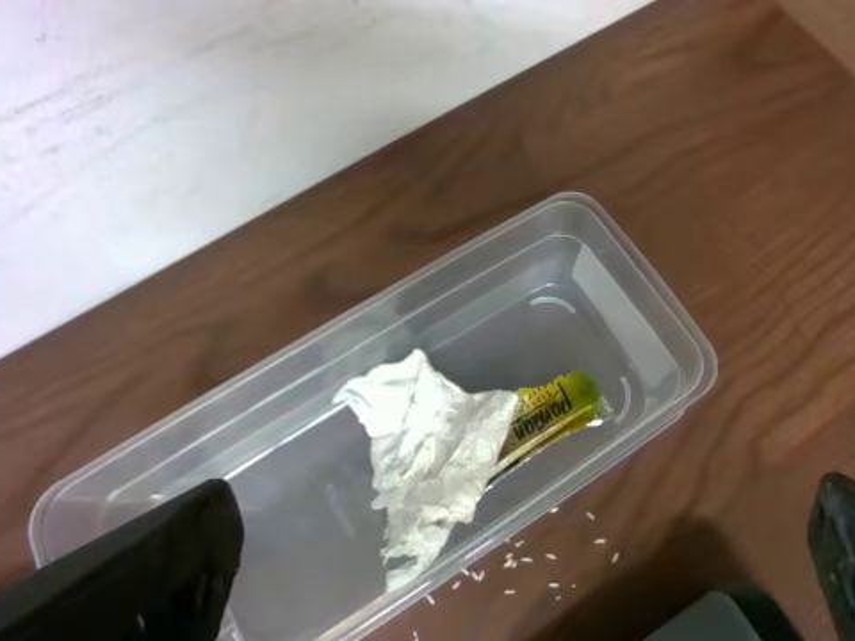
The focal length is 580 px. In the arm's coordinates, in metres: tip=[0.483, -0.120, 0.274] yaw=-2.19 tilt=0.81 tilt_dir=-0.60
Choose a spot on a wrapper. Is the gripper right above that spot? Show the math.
Wrapper: at (554, 408)
Spot straight below the gripper: (524, 546)
Gap right in the picture ≈ 0.020 m
Gap up in the picture ≈ 0.082 m
Picture right, in the arm's axes = (cos(yaw), sin(yaw)) = (cos(-2.19), sin(-2.19)) = (-0.580, -0.814)
Picture up, in the arm's axes = (-sin(yaw), cos(yaw)) = (0.814, -0.580)
Move = gap right × picture right + gap up × picture up = 0.020 × (-0.580, -0.814) + 0.082 × (0.814, -0.580) = (0.055, -0.064) m
Target = tip + move = (0.483, -0.120) + (0.055, -0.064) = (0.538, -0.184) m
Distance to move = √(0.055² + (-0.064)²) = 0.084 m
Lined up (within 0.02 m)? 0.084 ≥ 0.02, so no
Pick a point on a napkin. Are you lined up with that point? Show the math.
Napkin: at (423, 453)
Spot straight below the gripper: (524, 546)
Gap right in the picture ≈ -0.058 m
Gap up in the picture ≈ 0.050 m
Picture right, in the arm's axes = (cos(yaw), sin(yaw)) = (cos(-2.19), sin(-2.19)) = (-0.580, -0.814)
Picture up, in the arm's axes = (-sin(yaw), cos(yaw)) = (0.814, -0.580)
Move = gap right × picture right + gap up × picture up = -0.058 × (-0.580, -0.814) + 0.050 × (0.814, -0.580) = (0.074, 0.018) m
Target = tip + move = (0.483, -0.120) + (0.074, 0.018) = (0.557, -0.102) m
Distance to move = √(0.074² + 0.018²) = 0.076 m
Lined up (within 0.02 m)? 0.076 ≥ 0.02, so no
